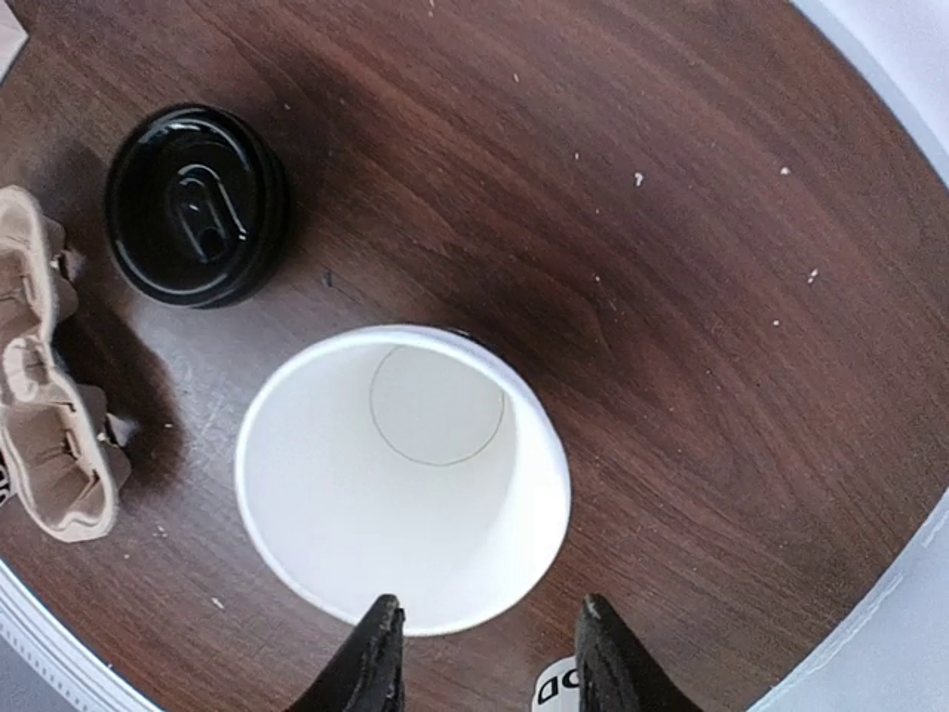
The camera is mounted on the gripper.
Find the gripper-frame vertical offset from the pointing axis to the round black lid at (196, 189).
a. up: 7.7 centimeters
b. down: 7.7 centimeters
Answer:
a
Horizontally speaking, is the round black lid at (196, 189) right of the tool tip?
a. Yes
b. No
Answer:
b
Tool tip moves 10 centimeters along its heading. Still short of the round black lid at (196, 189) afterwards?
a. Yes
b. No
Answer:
a
